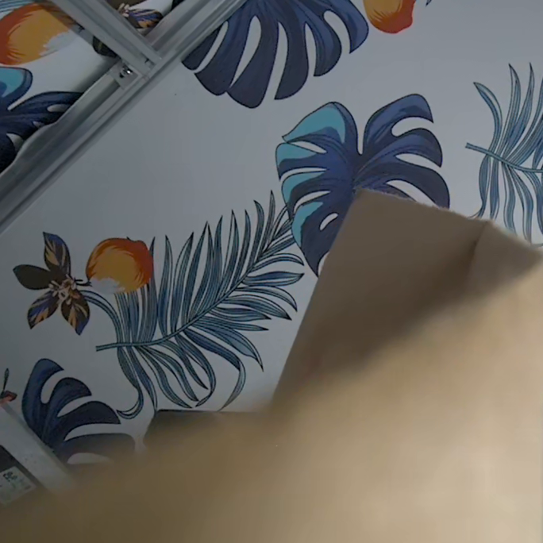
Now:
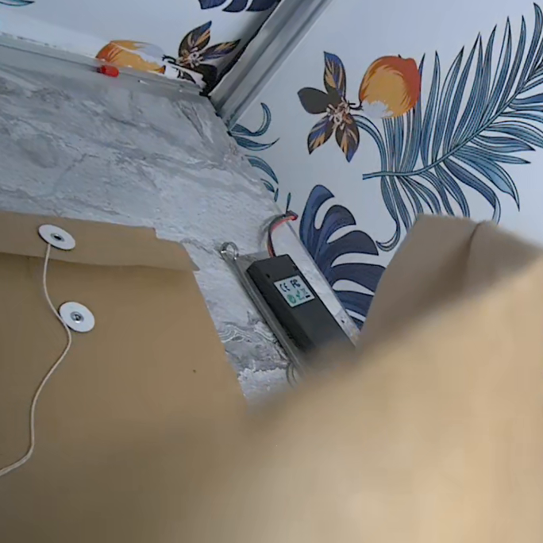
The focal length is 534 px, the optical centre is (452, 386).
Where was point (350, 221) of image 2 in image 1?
[84, 393]
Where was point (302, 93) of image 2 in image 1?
[19, 270]
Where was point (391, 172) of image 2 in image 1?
[128, 343]
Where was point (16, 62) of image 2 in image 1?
out of view
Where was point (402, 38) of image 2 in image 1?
[130, 222]
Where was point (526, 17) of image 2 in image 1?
[249, 211]
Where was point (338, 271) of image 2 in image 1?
[73, 444]
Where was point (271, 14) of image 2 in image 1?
out of view
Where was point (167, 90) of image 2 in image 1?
out of view
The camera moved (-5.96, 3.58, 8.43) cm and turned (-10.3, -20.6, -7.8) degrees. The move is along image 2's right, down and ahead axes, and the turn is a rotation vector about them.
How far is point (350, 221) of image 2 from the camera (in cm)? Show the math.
In image 1: (84, 393)
Lens distortion: small, but non-square pixels can throw off triangulation
Estimated depth: about 76.7 cm
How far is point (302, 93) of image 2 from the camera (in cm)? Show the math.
In image 1: (19, 270)
Lens distortion: small, but non-square pixels can throw off triangulation
Estimated depth: about 74.1 cm
